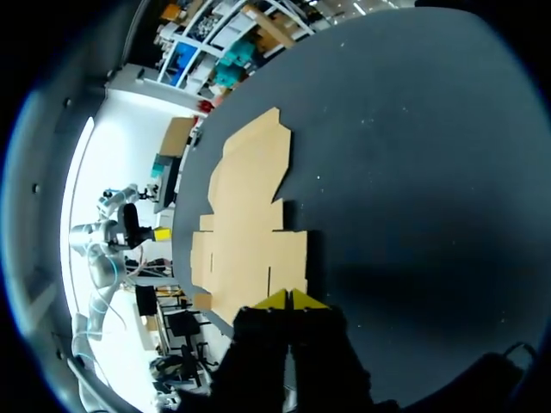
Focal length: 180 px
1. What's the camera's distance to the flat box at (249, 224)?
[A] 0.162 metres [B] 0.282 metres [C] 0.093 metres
[B]
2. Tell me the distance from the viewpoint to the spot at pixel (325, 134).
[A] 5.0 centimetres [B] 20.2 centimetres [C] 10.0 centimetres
[B]
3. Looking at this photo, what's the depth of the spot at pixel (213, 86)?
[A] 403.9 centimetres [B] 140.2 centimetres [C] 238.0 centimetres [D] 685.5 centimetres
[C]
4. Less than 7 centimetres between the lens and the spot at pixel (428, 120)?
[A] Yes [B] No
[B]
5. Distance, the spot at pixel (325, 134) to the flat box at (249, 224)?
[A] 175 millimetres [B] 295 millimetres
[A]
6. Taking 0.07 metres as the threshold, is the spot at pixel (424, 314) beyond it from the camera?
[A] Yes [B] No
[A]
